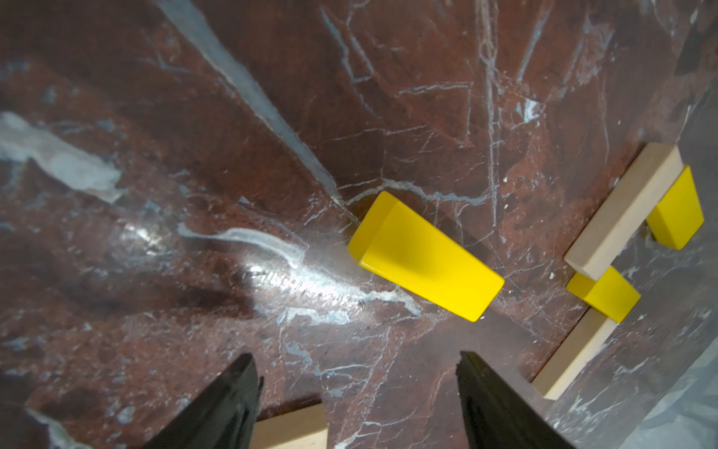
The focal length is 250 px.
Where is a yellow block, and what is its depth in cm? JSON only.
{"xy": [397, 245], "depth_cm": 10.5}
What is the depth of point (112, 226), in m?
0.08
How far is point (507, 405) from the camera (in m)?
0.07
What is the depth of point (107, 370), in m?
0.10
